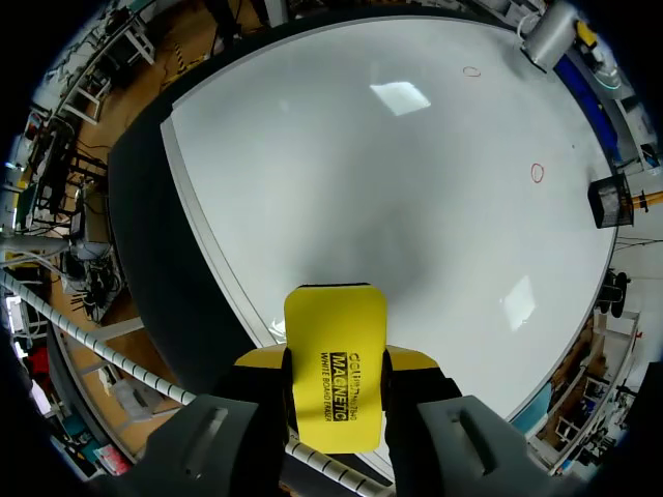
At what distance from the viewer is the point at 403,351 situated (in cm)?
9.2

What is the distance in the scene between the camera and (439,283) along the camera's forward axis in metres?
0.16

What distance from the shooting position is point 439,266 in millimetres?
164

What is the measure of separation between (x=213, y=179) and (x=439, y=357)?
0.25 meters

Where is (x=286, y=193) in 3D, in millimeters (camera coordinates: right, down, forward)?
(-40, -47, 165)

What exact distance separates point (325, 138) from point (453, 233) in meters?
0.13

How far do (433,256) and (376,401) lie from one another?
0.391ft

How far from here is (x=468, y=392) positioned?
6.24 inches

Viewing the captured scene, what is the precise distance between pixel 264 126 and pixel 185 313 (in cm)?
18.6

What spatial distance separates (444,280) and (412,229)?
0.05 m

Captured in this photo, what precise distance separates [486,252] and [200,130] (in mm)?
302

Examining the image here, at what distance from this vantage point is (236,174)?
0.17 meters

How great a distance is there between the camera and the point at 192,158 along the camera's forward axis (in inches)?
6.49

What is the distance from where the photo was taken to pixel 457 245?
0.17m

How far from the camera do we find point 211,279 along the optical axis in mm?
163

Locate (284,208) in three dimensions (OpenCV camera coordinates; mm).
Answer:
(-41, -35, 164)

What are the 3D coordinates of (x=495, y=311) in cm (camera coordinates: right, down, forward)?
(15.1, 5.5, 16.3)

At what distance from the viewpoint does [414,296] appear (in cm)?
16.3
